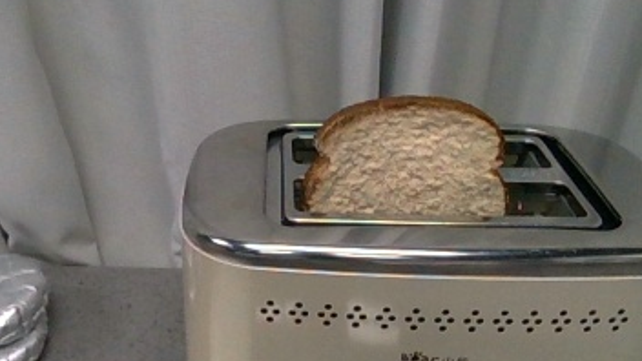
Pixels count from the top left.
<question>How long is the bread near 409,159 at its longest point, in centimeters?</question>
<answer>It comes to about 8.9 centimeters.</answer>
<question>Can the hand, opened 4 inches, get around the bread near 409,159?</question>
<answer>yes</answer>
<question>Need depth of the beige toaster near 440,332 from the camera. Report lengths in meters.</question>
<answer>0.337 meters from the camera.</answer>
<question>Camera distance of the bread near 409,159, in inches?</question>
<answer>13.5 inches, roughly.</answer>
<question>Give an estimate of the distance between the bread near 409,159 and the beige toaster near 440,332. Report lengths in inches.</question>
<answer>Roughly 3.2 inches.</answer>
